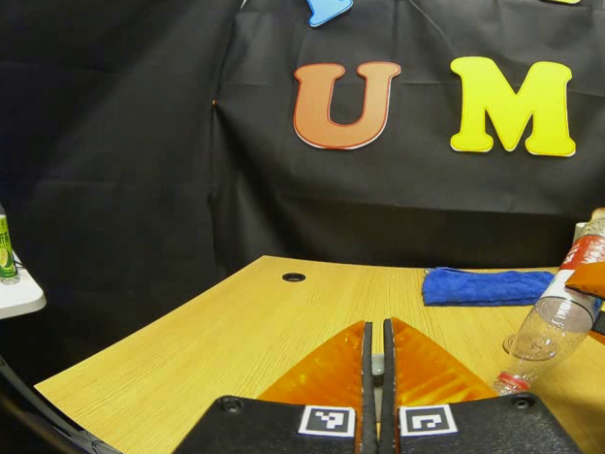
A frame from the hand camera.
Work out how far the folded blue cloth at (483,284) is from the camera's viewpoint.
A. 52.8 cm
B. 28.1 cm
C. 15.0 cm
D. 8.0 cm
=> A. 52.8 cm
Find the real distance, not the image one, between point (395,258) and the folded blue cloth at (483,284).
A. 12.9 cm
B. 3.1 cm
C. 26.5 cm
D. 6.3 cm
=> C. 26.5 cm
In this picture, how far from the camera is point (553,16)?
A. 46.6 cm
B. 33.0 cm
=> A. 46.6 cm
